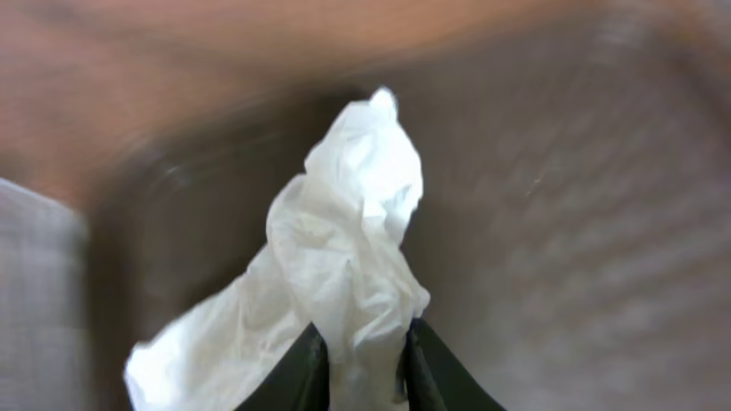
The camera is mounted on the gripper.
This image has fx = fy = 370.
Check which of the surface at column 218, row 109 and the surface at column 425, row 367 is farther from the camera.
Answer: surface at column 218, row 109
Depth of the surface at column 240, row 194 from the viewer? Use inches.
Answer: 6.7
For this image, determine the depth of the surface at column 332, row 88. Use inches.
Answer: 7.3
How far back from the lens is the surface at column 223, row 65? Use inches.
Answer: 7.7
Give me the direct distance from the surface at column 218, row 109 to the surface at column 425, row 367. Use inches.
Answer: 6.5
